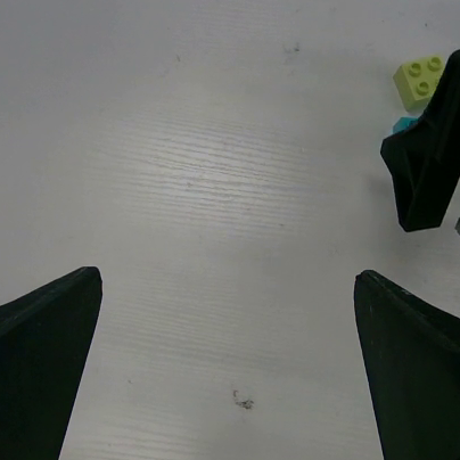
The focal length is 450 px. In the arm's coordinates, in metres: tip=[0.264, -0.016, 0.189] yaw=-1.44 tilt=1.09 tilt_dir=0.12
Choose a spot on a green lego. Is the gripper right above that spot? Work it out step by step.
Green lego: pixel (416, 77)
Going straight down, the gripper lands at: (226, 302)
Error right in the image ≈ 0.140 m
Error up in the image ≈ 0.165 m
Image right, in the arm's axes = (cos(yaw), sin(yaw)) = (cos(-1.44), sin(-1.44)) = (0.130, -0.991)
Image up, in the arm's axes = (-sin(yaw), cos(yaw)) = (0.991, 0.130)
Move = error right * image right + error up * image up = 0.140 * (0.130, -0.991) + 0.165 * (0.991, 0.130) = (0.182, -0.117) m
Target = tip + move = (0.264, -0.016) + (0.182, -0.117) = (0.446, -0.133) m
Distance to move = sqrt(0.182^2 + (-0.117)^2) = 0.216 m
Lined up (within 0.02 m)? 0.216 >= 0.02, so no
